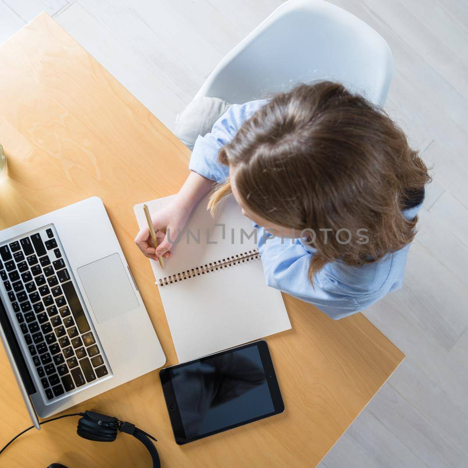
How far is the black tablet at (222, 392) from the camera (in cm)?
72.3
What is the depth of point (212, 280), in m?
0.743
